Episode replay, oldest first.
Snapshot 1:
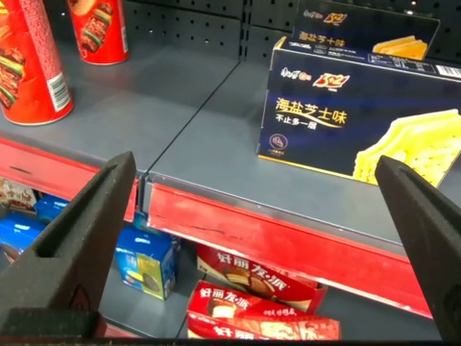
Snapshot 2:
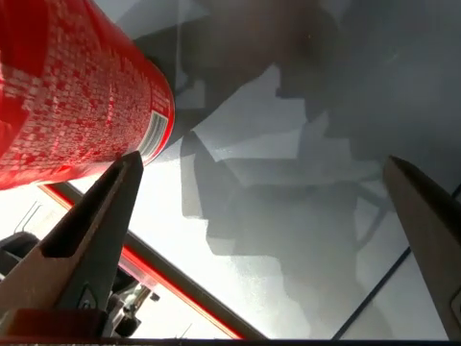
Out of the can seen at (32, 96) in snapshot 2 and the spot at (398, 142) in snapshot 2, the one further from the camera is the spot at (398, 142) in snapshot 2.
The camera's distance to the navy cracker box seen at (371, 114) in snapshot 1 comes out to 262 mm.
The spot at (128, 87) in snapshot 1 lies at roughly 398 mm from the camera.
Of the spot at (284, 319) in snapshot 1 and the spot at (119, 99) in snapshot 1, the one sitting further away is the spot at (284, 319) in snapshot 1.
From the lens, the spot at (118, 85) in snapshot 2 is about 102 mm away.
